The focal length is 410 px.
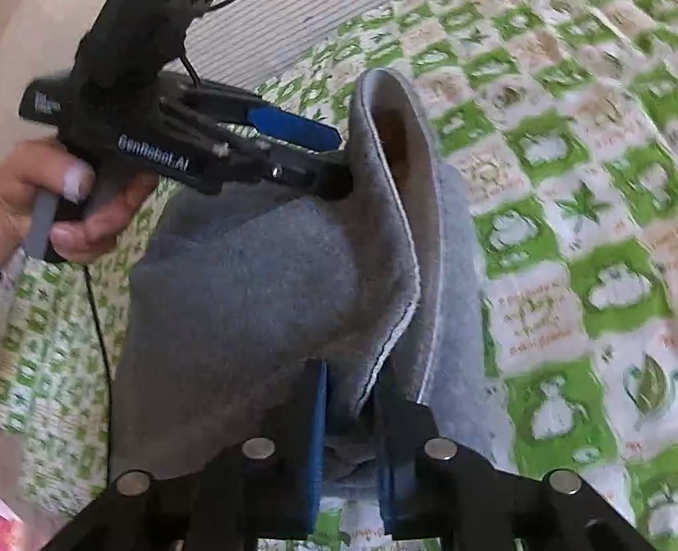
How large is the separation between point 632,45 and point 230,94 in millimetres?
269

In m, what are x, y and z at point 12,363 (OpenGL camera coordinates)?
(-0.565, -0.154, -0.521)

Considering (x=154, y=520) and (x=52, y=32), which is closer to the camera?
(x=154, y=520)

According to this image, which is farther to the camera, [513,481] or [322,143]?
[322,143]

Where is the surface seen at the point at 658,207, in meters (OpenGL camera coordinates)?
(0.147, 0.031, -0.143)

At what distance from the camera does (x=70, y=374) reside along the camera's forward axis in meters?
0.498

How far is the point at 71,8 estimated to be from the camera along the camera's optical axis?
42.4 centimetres

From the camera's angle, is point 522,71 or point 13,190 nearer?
point 13,190

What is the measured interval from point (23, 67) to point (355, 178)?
2.345 ft

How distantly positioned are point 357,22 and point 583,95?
337 mm

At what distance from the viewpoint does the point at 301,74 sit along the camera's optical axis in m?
0.438

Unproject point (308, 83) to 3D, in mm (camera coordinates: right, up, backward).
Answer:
(-34, 208, -406)

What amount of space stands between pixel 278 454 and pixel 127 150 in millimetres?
156

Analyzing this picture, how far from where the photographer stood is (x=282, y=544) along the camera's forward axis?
169mm

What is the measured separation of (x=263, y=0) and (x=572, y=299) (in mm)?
534

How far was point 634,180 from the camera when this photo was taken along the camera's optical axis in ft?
0.513

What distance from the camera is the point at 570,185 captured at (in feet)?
0.589

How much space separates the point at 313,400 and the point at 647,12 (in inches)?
13.20

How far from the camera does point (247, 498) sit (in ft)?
0.226

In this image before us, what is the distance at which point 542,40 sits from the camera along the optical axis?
23.5 centimetres

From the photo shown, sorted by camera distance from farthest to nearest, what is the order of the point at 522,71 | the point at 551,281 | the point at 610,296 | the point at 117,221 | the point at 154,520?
the point at 522,71
the point at 117,221
the point at 551,281
the point at 610,296
the point at 154,520

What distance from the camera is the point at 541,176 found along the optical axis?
193 millimetres

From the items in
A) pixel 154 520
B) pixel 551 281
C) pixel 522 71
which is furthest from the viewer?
pixel 522 71
